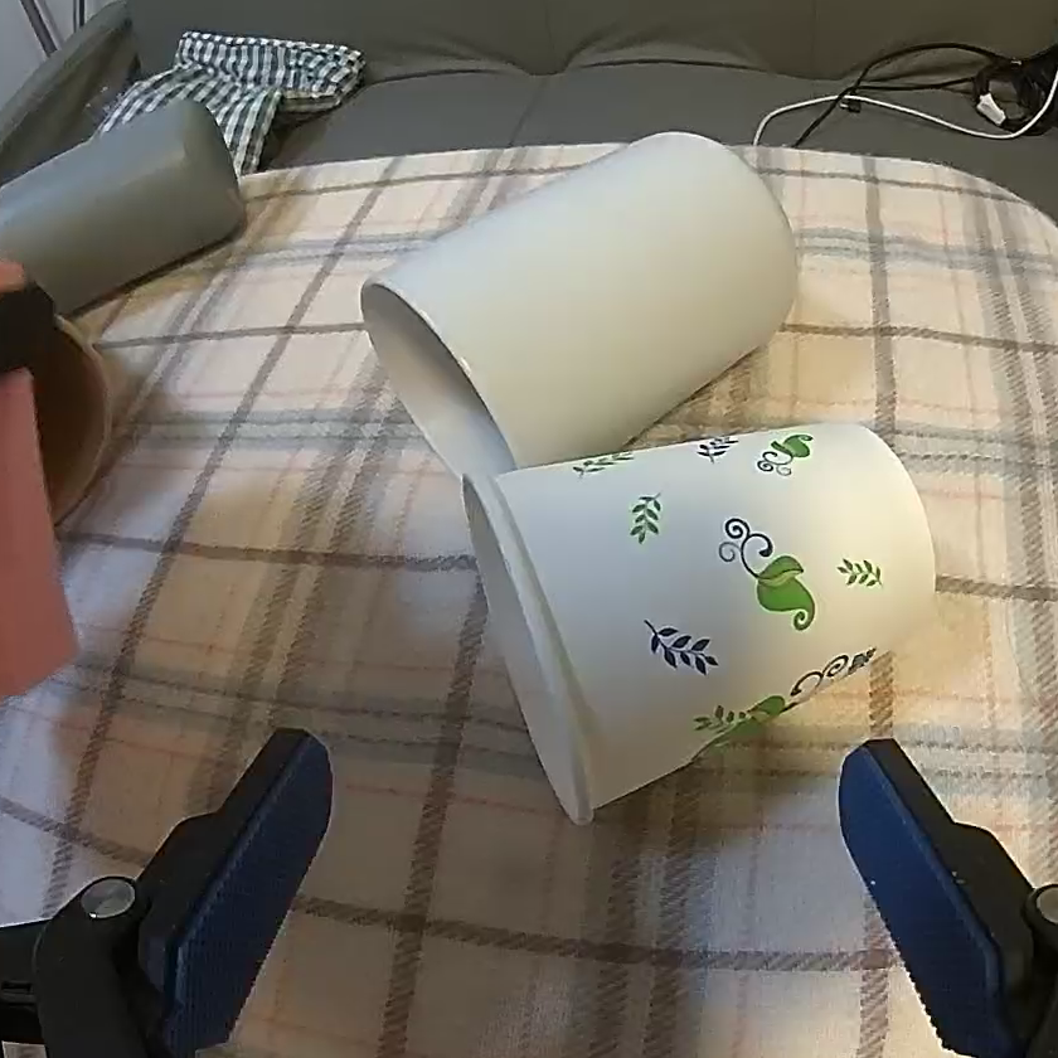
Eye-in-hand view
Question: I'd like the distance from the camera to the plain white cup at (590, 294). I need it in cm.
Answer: Around 16.7 cm.

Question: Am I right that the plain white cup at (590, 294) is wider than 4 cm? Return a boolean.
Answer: True

